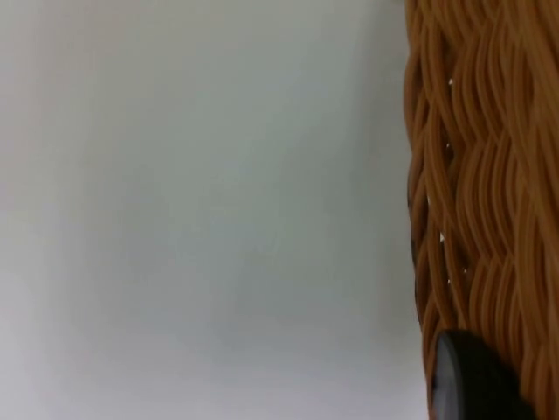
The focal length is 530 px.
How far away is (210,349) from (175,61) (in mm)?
154

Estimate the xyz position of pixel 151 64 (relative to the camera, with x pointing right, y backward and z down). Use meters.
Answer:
(-0.069, -0.282, -0.081)

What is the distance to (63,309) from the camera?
0.25 m

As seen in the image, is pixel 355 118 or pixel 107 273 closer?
pixel 107 273

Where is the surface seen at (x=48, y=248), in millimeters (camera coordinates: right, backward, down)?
(-110, -253, 14)

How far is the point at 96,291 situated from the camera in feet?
0.85

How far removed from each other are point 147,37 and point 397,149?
0.546 ft

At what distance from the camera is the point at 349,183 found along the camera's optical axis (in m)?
0.33

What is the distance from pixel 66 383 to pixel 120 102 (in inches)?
5.44

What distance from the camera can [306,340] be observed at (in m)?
0.31

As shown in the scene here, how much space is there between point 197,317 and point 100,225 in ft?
0.22

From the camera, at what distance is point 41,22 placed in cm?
26.0

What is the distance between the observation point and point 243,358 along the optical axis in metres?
0.29

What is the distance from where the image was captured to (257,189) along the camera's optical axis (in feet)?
0.99

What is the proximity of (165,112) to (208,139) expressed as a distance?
0.03m

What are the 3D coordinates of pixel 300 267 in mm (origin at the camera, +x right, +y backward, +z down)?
(10, -310, 28)

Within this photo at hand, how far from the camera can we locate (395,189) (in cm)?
34.3

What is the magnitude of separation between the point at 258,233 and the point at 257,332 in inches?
2.14

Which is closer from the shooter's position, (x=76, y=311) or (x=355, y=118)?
(x=76, y=311)

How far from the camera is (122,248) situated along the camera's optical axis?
0.878 feet
